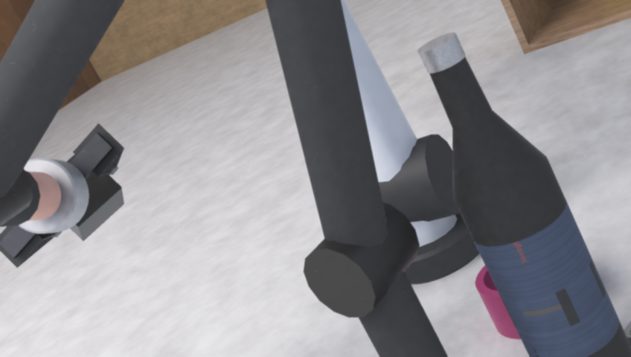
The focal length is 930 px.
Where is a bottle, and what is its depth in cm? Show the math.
Location: (521, 222)
Edge pixels: (466, 226), (559, 185)
Span in the image = √((559 - 466)² + (226 - 185)²) = 102 px
Actual span ≈ 7.4 cm
Depth = focal length · actual span / span in the image = 930 · 7.4 / 102 = 67.5 cm
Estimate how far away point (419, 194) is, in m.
0.999
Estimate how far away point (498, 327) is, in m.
0.862
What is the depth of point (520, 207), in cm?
66.7
